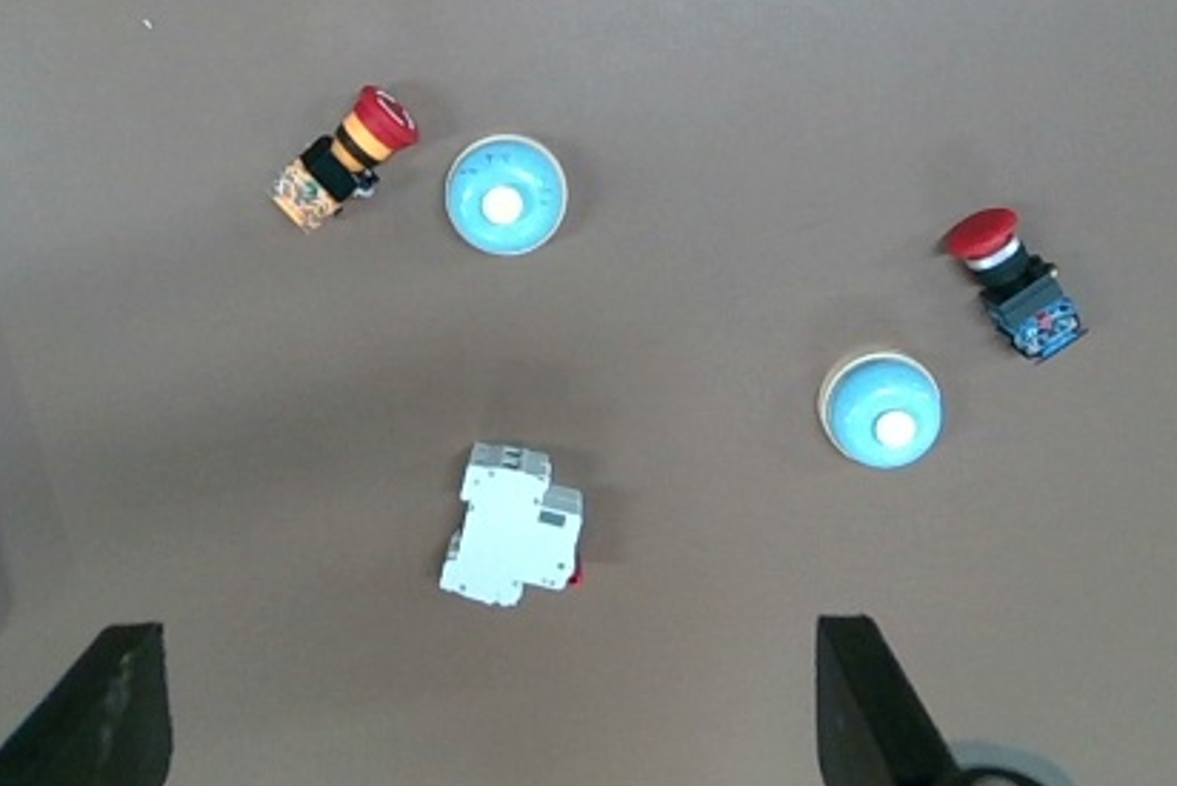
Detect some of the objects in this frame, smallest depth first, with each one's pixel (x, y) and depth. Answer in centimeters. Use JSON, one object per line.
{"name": "blue round lid", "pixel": [507, 192], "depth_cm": 55.3}
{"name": "small toy figure", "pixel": [338, 167], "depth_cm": 56.4}
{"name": "small toy figure", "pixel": [1021, 292], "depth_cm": 56.6}
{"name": "blue round lid", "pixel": [878, 410], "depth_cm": 57.4}
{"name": "small toy figure", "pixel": [518, 527], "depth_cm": 58.7}

